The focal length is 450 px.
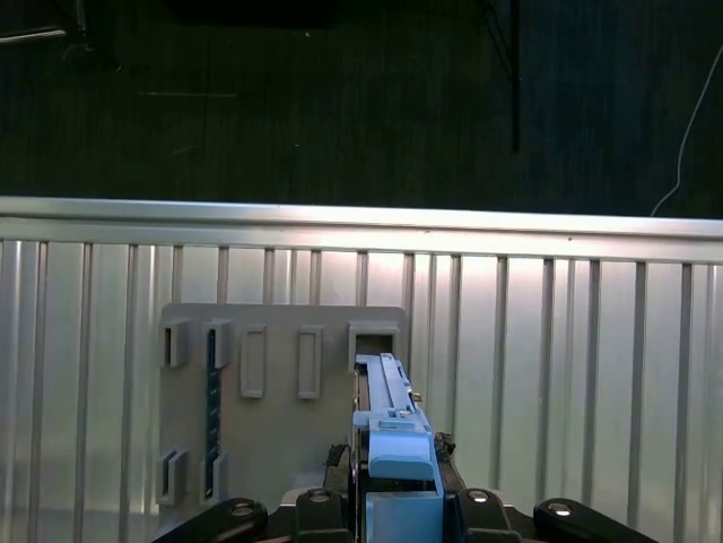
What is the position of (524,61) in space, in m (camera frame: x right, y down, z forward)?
(0.438, -0.574, 1.180)

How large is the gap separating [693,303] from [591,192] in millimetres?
899

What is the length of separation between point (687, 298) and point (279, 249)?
1.156ft

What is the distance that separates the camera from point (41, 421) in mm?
382

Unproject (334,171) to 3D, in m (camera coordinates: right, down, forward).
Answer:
(-0.066, -0.279, 1.179)

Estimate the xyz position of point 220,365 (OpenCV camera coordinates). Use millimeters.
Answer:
(-109, 69, 352)

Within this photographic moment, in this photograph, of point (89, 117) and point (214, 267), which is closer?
point (214, 267)

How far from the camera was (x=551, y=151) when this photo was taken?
1.179 meters

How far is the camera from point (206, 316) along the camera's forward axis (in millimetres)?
372

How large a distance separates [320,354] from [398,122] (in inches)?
37.32

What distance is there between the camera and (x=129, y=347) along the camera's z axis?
38.2cm

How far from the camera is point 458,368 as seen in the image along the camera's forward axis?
380 mm

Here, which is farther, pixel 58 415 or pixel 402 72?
pixel 402 72

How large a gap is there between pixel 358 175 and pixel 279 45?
1.335 feet

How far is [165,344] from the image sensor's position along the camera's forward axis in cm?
35.2

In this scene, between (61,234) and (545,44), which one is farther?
(545,44)

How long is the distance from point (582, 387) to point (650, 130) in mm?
1107

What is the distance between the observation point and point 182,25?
1.183 m

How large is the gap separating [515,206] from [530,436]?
2.951ft

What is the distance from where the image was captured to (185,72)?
1.183 meters

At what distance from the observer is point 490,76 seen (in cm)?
117.7
